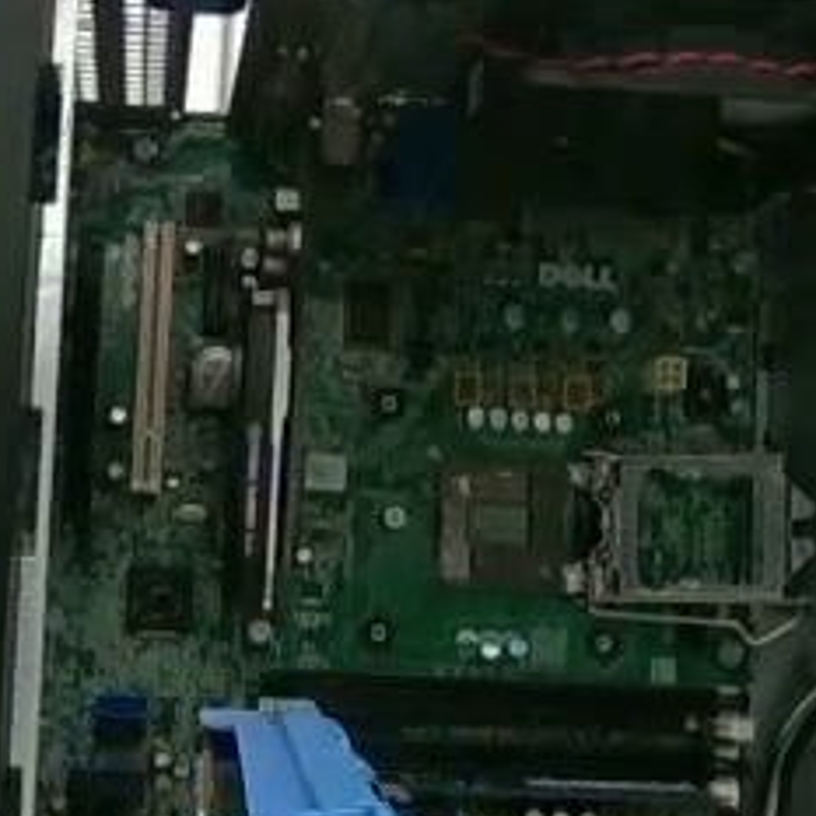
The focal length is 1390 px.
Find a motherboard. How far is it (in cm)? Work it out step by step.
Pixel: (422, 467)
Opposite edges: (402, 801), (450, 204)
Size in pixels = √((450 − 402)² + (801 − 204)²) = 599 px
Physical size ≈ 19.6 cm
Depth = focal length × physical size / size in pixels = 1390 × 19.6 / 599 = 45.5 cm
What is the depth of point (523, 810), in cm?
44.5
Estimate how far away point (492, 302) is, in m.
0.461
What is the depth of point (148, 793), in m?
0.442
